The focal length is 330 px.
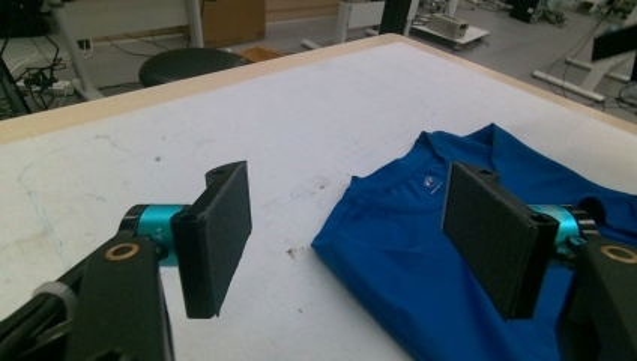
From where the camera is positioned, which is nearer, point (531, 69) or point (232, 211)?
point (232, 211)

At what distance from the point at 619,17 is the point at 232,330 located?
4.782 m

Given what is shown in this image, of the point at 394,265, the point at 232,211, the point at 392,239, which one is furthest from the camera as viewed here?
the point at 392,239

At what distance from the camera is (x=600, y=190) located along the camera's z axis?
0.325m

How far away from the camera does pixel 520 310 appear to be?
7.6cm

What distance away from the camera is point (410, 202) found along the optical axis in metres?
0.284

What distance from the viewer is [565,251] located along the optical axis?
0.074 m

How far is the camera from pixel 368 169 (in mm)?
317

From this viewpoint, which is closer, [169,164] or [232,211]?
[232,211]

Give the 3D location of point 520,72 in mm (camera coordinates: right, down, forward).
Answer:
(1499, -799, 2404)

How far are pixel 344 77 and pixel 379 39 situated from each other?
0.215 meters

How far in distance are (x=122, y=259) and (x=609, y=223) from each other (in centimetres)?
38.0

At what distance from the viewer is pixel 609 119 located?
0.477 metres

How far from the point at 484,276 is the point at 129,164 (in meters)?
0.290

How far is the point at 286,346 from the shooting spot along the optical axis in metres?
0.185

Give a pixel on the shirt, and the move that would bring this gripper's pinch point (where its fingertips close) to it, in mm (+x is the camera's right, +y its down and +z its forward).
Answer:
(391, 248), offset (44, 43, 129)

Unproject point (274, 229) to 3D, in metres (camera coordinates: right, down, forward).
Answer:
(-0.034, 0.037, 0.248)

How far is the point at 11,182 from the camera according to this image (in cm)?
25.4
